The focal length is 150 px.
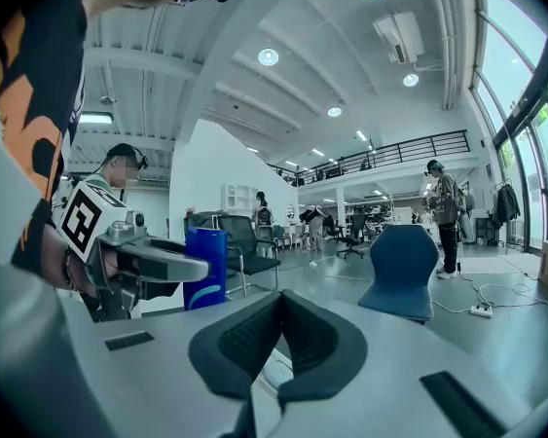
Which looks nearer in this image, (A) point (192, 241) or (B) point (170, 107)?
(A) point (192, 241)

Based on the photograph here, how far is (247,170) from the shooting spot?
13.315 feet

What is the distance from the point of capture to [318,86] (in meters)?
4.443

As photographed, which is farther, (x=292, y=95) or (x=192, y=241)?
(x=292, y=95)

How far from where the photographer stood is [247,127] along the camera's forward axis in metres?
6.672

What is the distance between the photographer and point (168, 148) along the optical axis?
2494mm

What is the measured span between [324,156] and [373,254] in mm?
8843

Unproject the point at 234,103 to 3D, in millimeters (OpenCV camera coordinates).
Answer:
(-1782, -4922, 5283)

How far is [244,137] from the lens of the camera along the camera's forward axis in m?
7.424

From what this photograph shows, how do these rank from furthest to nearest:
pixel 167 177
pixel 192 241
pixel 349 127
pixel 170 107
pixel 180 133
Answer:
pixel 349 127
pixel 167 177
pixel 180 133
pixel 170 107
pixel 192 241

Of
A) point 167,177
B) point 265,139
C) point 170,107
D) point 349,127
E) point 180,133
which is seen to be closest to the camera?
point 170,107

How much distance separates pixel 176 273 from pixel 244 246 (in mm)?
1750

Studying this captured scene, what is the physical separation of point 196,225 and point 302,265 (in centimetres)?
205.8

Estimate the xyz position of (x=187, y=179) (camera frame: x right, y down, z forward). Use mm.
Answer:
(-1639, -734, 2538)

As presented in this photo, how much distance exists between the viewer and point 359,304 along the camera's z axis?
0.654 meters

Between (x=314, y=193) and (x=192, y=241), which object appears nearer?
(x=192, y=241)

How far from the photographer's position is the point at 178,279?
0.138 m

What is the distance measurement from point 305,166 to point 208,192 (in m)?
7.461

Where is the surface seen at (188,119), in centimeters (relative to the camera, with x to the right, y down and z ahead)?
(-124.5, -141.3, 171.9)

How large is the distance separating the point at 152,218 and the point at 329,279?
5.324m

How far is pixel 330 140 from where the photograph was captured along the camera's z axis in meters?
6.456

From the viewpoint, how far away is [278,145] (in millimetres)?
8157

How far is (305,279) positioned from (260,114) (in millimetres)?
7174
